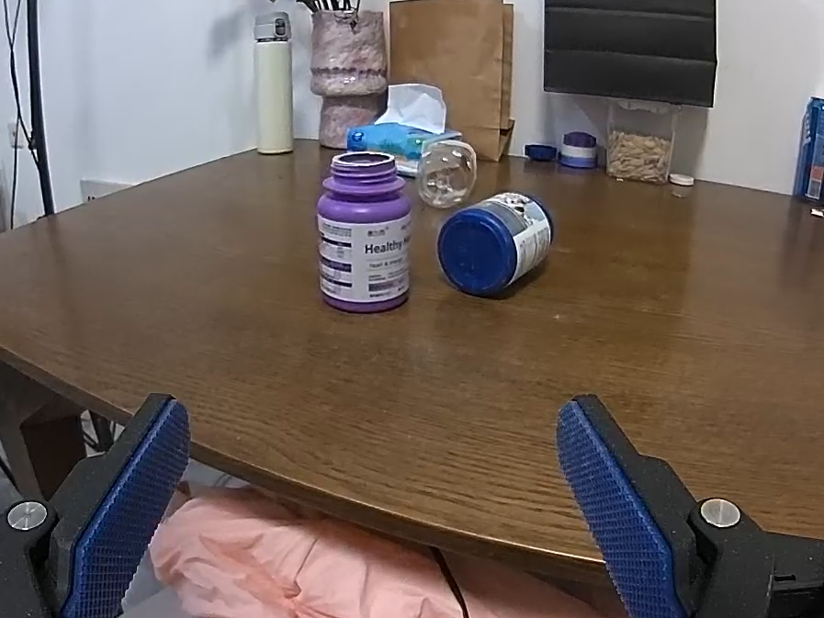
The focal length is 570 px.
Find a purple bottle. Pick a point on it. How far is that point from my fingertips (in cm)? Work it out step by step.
Where the fingertips would meet: pixel (378, 400), depth: about 12.9 cm
Purple bottle: pixel (364, 233), depth: about 35.7 cm
Forward = object depth - fingertip depth = 35.7 - 12.9 = 22.8 cm
Right of the fingertips: about -0.7 cm
Down from the fingertips: about -4.4 cm
Straight-line distance = sqrt(forward^2 + right^2 + down^2) = sqrt(22.8^2 + (-0.7)^2 + (-4.4)^2) = 23.2 cm
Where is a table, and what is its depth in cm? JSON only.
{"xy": [703, 319], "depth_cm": 35.5}
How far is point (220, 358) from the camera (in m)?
0.320
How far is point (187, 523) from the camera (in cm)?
29.3
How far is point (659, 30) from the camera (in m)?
0.653
